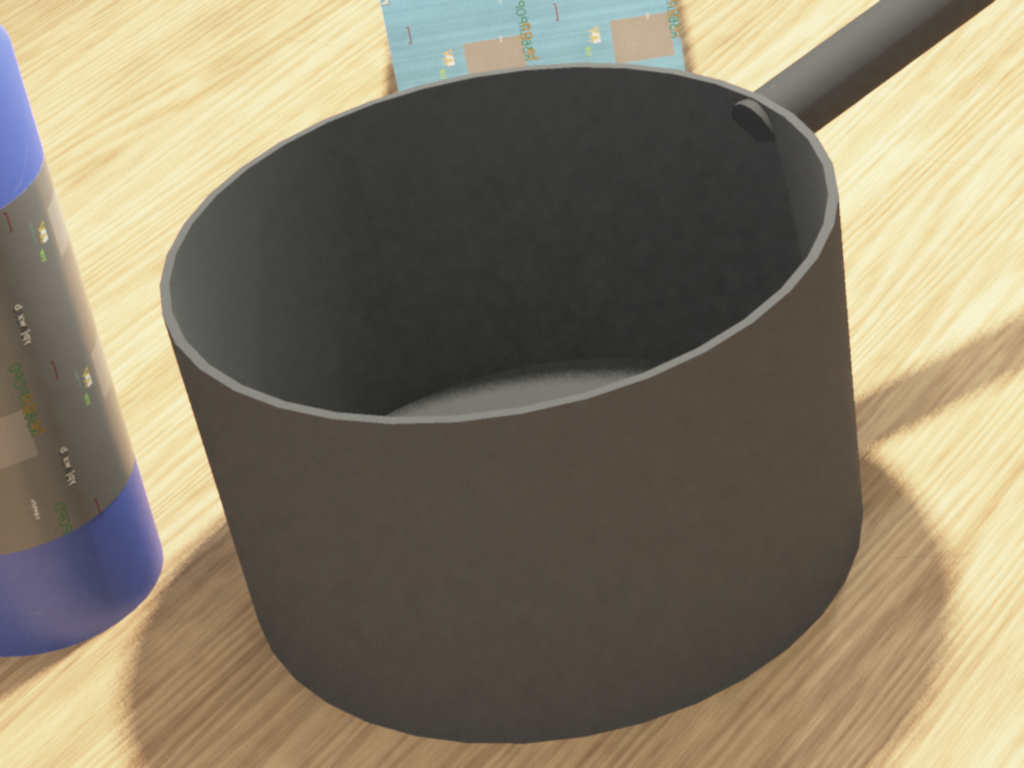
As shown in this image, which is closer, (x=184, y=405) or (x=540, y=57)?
(x=184, y=405)

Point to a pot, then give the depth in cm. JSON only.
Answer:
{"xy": [522, 301], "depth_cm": 87.5}

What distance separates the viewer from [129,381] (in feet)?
3.054

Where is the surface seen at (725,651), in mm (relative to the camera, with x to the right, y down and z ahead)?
(61, 76, 732)

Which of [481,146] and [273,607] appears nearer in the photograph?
[273,607]

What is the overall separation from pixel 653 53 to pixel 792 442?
35.1cm

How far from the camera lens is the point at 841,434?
74.9cm

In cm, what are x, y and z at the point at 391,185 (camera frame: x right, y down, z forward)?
(-4.0, -6.5, 84.3)

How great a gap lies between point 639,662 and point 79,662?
0.615ft

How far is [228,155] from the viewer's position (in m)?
1.066

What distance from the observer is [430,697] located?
0.731 meters

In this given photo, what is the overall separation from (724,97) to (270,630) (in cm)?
21.6

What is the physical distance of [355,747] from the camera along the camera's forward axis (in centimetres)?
74.4

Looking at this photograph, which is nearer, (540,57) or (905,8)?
(905,8)

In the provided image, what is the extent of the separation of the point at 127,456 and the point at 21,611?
0.190 ft

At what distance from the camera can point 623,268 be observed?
2.830 feet

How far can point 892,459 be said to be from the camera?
81.7 cm

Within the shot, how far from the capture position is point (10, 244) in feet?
2.422
